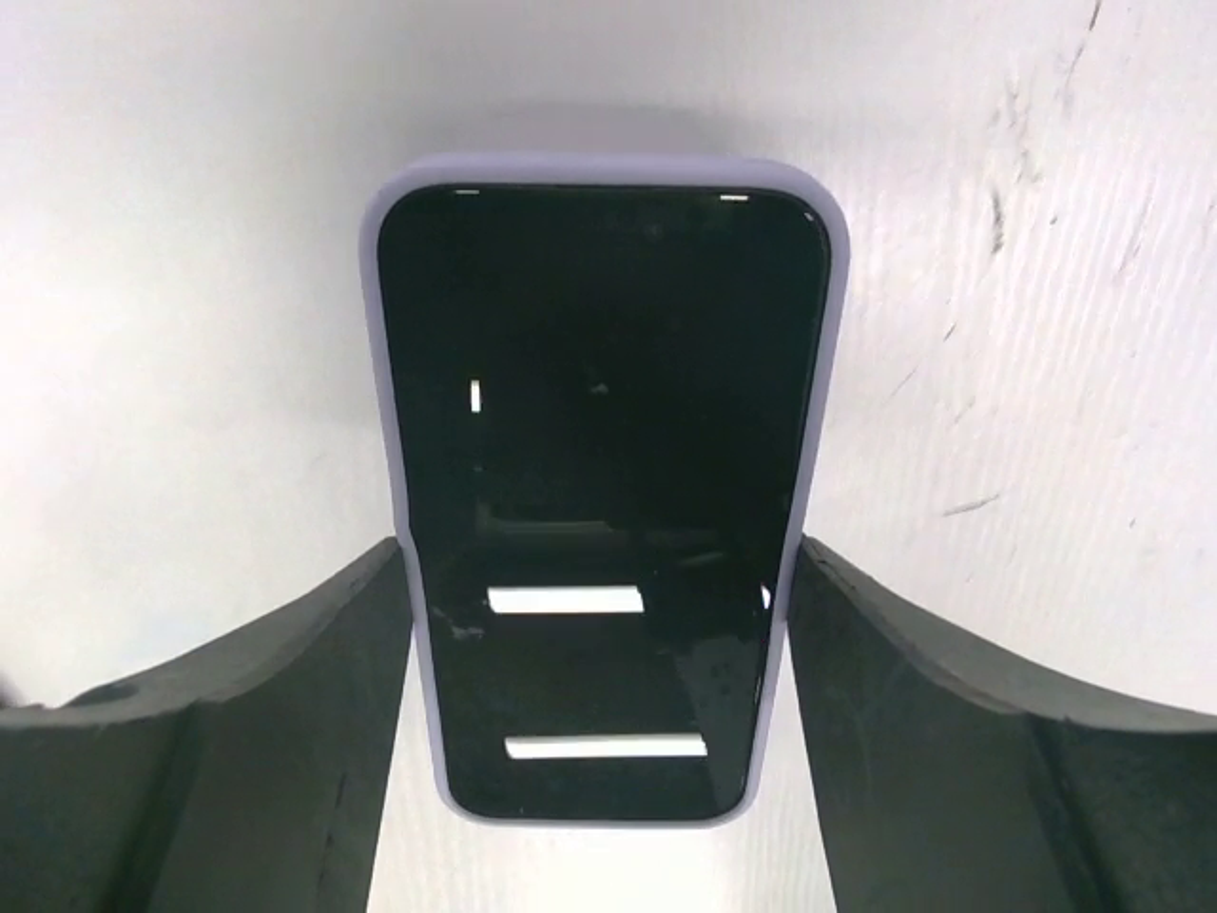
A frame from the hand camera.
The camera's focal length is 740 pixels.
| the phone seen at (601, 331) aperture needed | 7.5 cm |
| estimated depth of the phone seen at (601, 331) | 12.1 cm |
